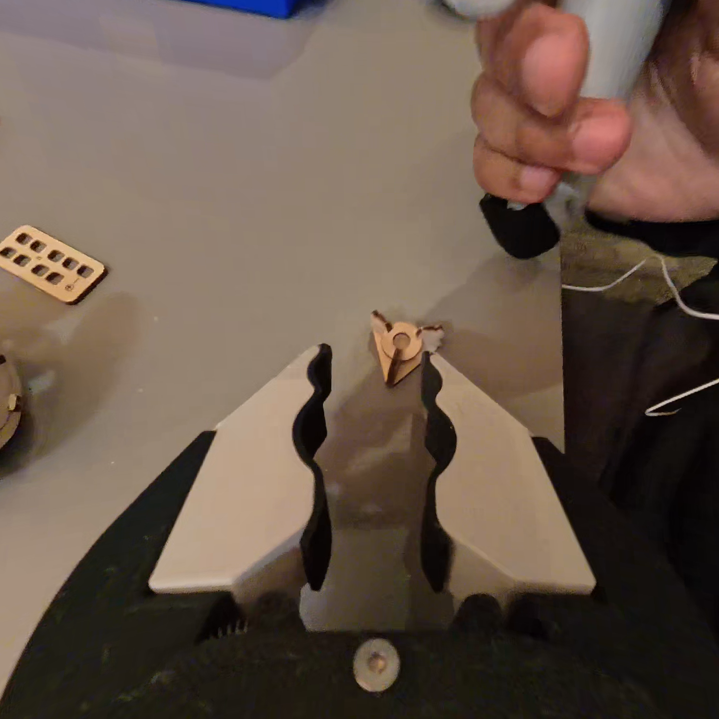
Q: How much is the distance from pixel (624, 223) to pixel (598, 346)? I need it in centimeters.
A: roughly 7.9 cm
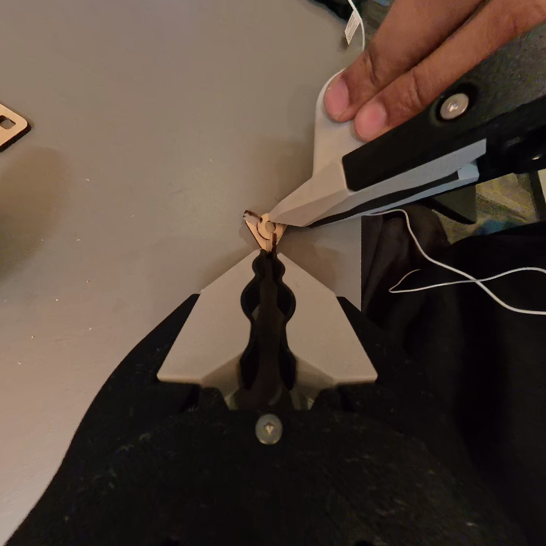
Q: How much is the distance from pixel (252, 338) to pixel (229, 156)? I need it in centimeters.
A: roughly 14.0 cm
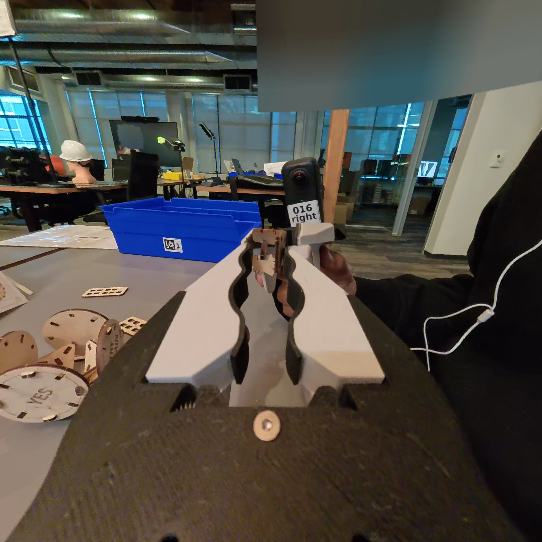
Q: How much is the distance from pixel (285, 325) to pixel (187, 280)? I need it in centimeters.
A: roughly 20.3 cm
